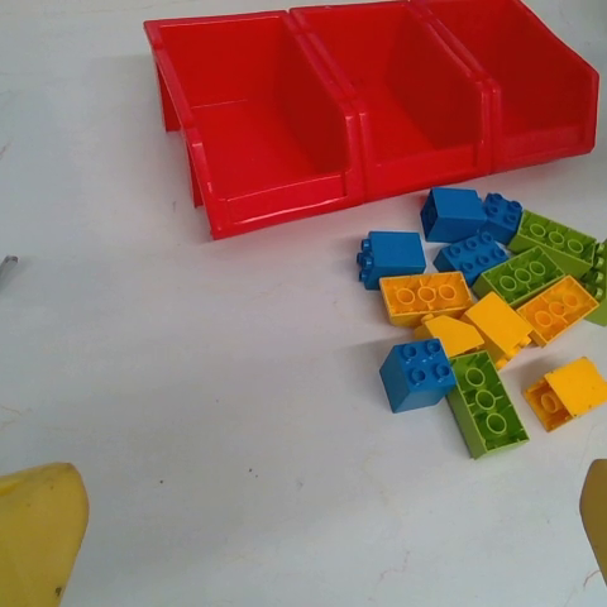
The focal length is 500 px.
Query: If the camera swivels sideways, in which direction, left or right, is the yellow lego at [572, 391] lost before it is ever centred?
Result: left
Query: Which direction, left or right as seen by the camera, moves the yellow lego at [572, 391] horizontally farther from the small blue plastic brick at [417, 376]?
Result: right
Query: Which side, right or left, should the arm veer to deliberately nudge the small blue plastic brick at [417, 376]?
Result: right
